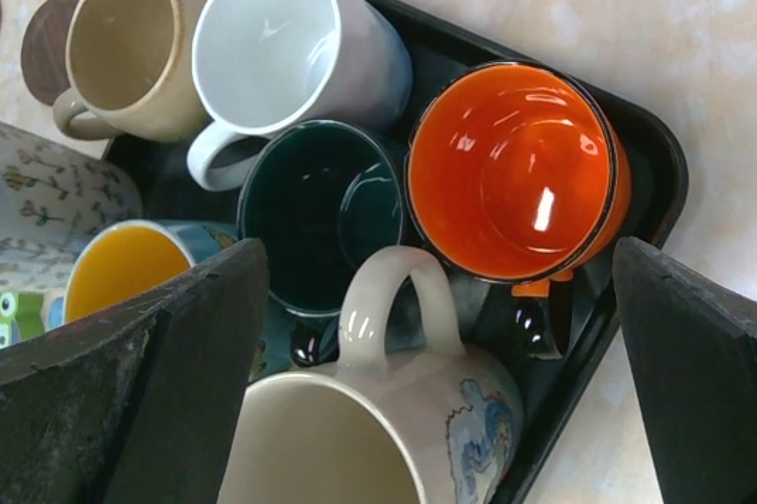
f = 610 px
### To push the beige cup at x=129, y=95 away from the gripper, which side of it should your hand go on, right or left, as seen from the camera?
Right.

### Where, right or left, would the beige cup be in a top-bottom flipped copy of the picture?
Left.

